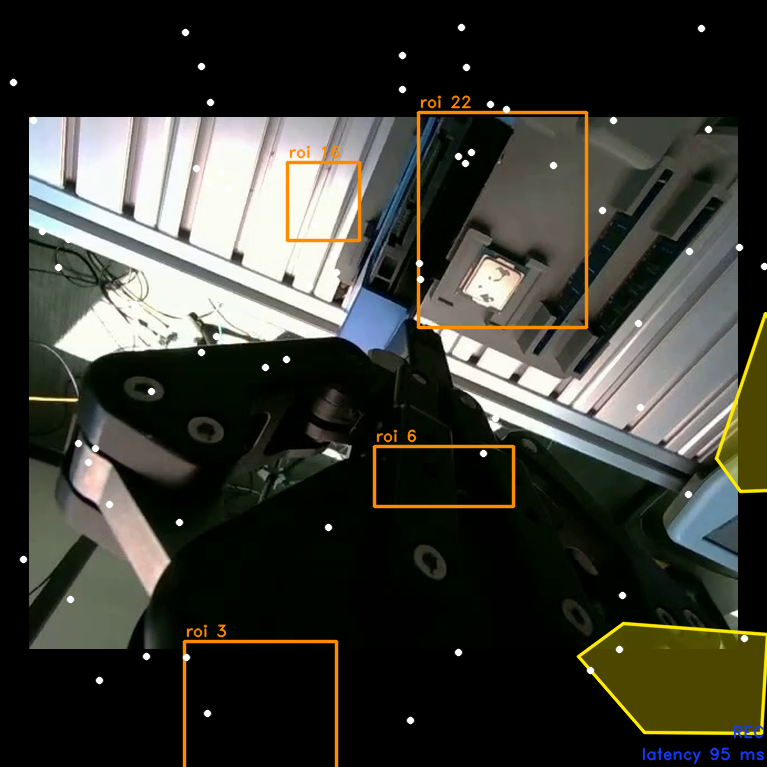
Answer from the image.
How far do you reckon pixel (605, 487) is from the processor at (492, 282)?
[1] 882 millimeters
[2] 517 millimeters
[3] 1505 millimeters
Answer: 3
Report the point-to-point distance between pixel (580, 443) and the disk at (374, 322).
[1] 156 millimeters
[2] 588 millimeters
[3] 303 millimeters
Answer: 3
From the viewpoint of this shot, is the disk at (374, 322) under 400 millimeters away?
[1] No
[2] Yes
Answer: 2
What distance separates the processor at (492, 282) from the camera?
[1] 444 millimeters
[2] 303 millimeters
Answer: 2
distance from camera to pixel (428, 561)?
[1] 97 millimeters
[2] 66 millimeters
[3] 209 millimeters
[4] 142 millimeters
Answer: 2
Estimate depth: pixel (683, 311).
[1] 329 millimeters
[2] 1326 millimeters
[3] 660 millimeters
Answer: 1
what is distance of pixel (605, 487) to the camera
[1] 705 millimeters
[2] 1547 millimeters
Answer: 2
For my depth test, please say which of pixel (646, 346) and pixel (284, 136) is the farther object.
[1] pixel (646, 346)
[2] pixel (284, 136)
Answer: 1
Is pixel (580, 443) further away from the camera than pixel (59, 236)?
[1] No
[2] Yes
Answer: 2
